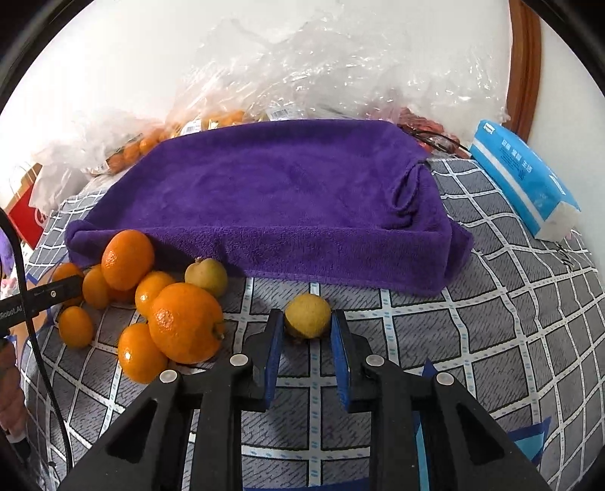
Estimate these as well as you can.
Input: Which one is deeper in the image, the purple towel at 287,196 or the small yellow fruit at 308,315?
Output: The purple towel.
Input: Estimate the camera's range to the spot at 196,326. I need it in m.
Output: 0.095 m.
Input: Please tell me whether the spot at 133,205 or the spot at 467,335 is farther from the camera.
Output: The spot at 133,205.
